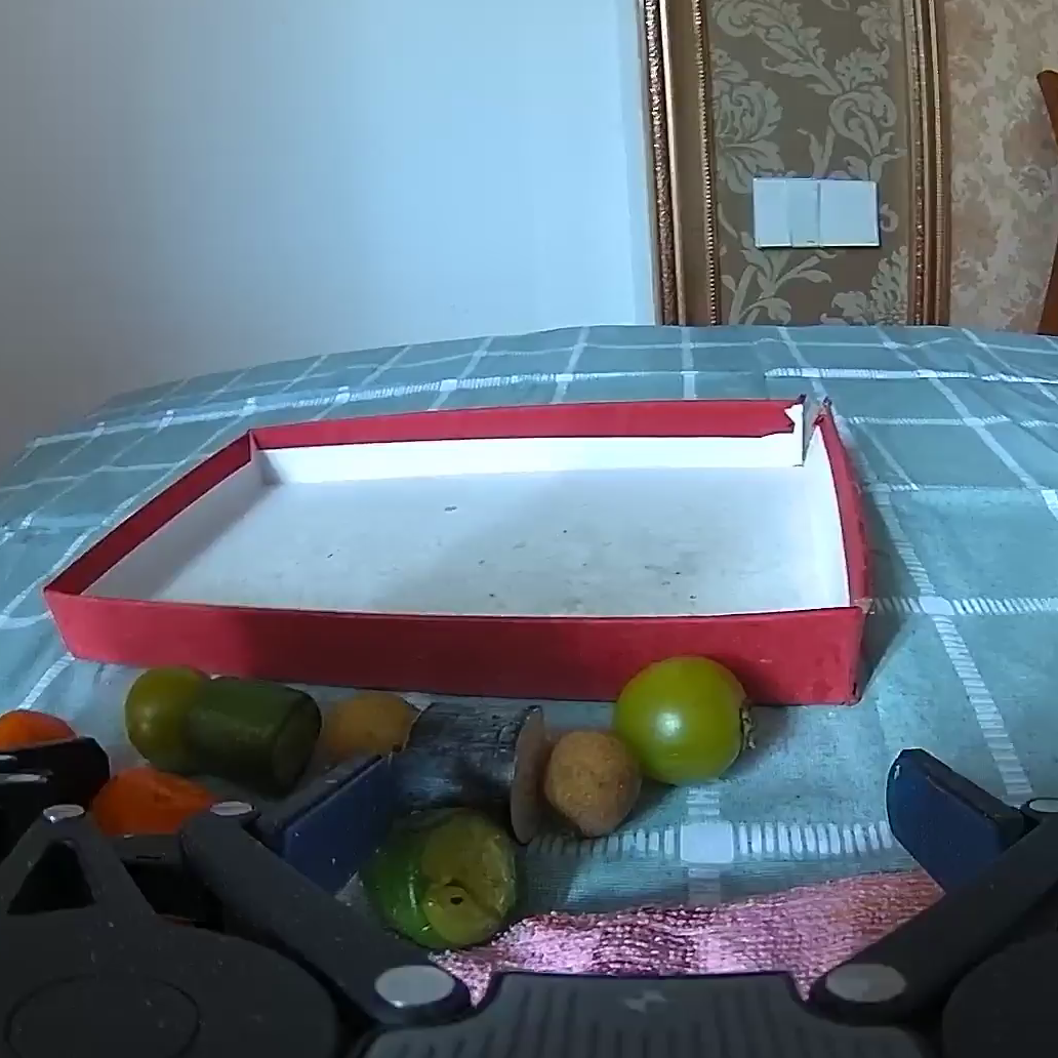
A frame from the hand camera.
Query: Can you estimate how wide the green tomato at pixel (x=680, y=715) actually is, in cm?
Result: 3.3 cm.
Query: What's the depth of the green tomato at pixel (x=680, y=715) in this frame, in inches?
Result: 7.5 in.
